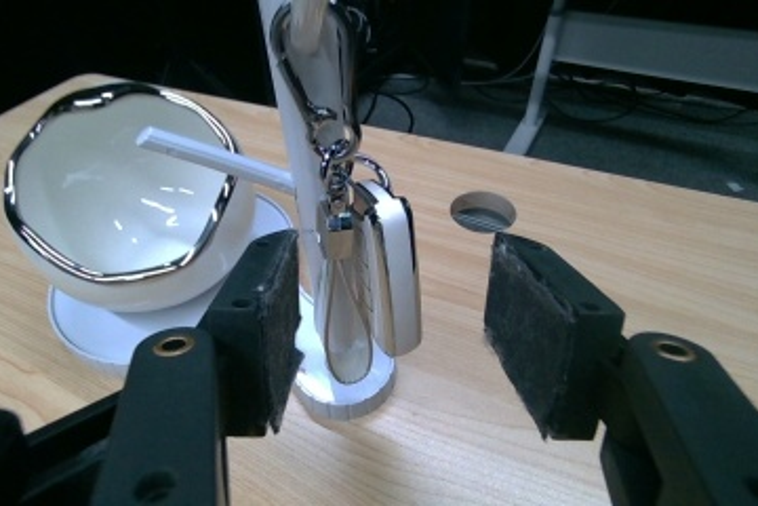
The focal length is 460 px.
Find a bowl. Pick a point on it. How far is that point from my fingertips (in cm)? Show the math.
Where the fingertips would meet: at (393, 279), depth ≈ 11.2 cm
Bowl: at (129, 220), depth ≈ 30.4 cm
Ahead = object depth − fingertip depth = 30.4 − 11.2 = 19.2 cm
Right of the fingertips ≈ -16.1 cm
Down from the fingertips ≈ -2.8 cm
Straight-line distance = √(ahead² + right² + down²) = √(19.2² + (-16.1)² + (-2.8)²) = 25.2 cm
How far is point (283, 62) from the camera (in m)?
0.12
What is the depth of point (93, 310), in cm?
29.0
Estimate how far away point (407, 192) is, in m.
0.38
